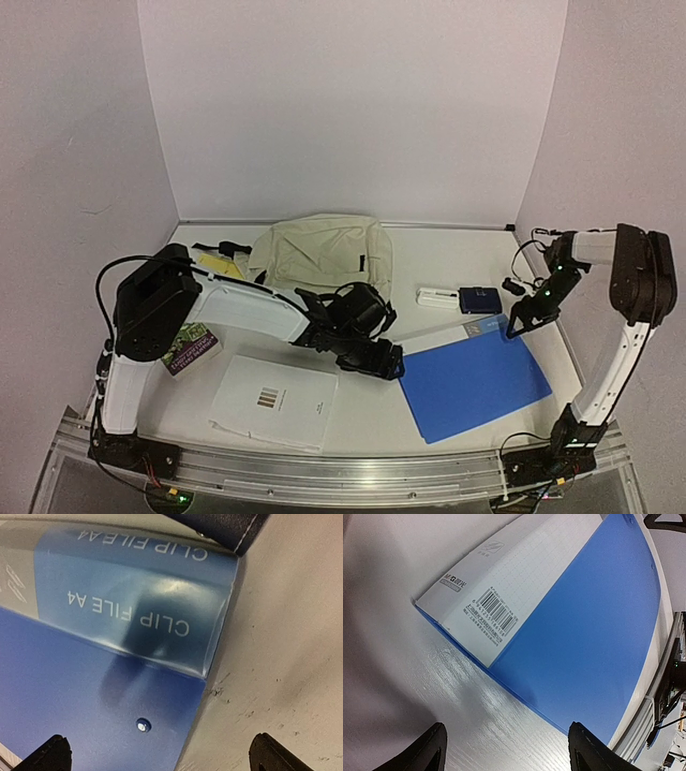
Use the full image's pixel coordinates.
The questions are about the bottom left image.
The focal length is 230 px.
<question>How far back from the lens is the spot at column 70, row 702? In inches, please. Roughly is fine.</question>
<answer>5</answer>
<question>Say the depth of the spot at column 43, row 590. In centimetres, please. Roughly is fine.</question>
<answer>10</answer>
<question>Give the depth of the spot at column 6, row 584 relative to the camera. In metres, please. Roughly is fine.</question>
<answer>0.10</answer>
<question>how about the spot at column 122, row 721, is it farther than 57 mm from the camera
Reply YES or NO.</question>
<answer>YES</answer>
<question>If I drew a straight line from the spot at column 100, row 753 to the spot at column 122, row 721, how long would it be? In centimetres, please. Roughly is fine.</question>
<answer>5</answer>
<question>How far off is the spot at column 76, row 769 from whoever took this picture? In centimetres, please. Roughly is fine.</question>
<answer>17</answer>
